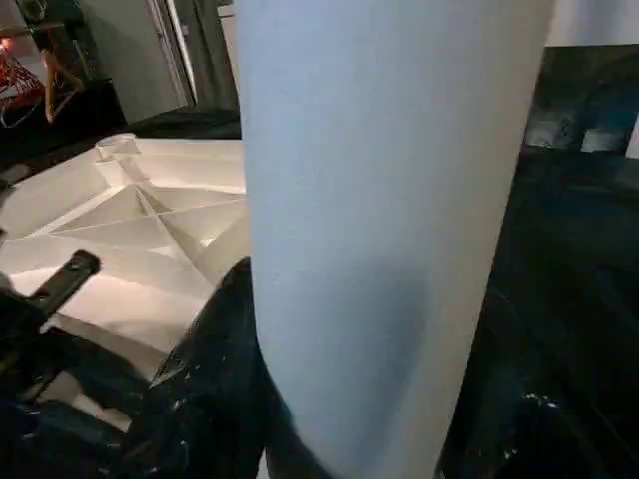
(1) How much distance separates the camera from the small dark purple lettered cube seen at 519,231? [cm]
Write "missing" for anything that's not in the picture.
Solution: missing
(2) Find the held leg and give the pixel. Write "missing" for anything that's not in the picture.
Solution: 389,229
